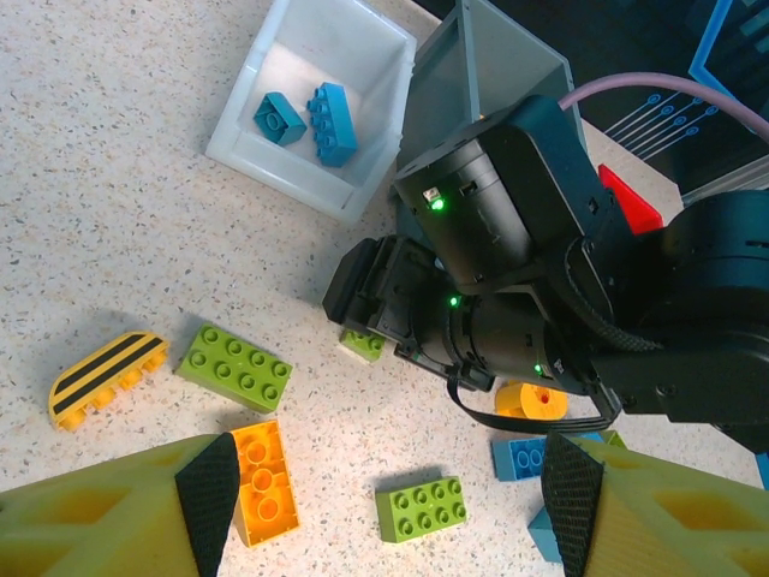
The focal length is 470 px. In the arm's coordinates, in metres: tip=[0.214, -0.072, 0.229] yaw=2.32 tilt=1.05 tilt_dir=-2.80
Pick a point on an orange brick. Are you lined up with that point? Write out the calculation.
Orange brick: at (268, 481)
Going straight down, the gripper lands at: (168, 489)
Offset right in the image ≈ 0.050 m
Offset up in the image ≈ 0.005 m
Image right, in the arm's axes = (cos(yaw), sin(yaw)) = (cos(2.32), sin(2.32)) = (-0.681, 0.732)
Image up, in the arm's axes = (-sin(yaw), cos(yaw)) = (-0.732, -0.681)
Move = offset right × image right + offset up × image up = 0.050 × (-0.681, 0.732) + 0.005 × (-0.732, -0.681) = (-0.038, 0.033) m
Goal = tip + move = (0.214, -0.072) + (-0.038, 0.033) = (0.176, -0.039) m
Distance to move = √((-0.038)² + 0.033²) = 0.050 m
Lined up (within 0.02 m)? 0.050 ≥ 0.02, so no
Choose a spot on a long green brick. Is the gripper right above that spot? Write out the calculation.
Long green brick: at (236, 366)
Going straight down, the gripper lands at: (168, 489)
Offset right in the image ≈ 0.022 m
Offset up in the image ≈ 0.070 m
Image right, in the arm's axes = (cos(yaw), sin(yaw)) = (cos(2.32), sin(2.32)) = (-0.681, 0.732)
Image up, in the arm's axes = (-sin(yaw), cos(yaw)) = (-0.732, -0.681)
Move = offset right × image right + offset up × image up = 0.022 × (-0.681, 0.732) + 0.070 × (-0.732, -0.681) = (-0.066, -0.032) m
Goal = tip + move = (0.214, -0.072) + (-0.066, -0.032) = (0.148, -0.104) m
Distance to move = √((-0.066)² + (-0.032)²) = 0.073 m
Lined up (within 0.02 m)? 0.073 ≥ 0.02, so no
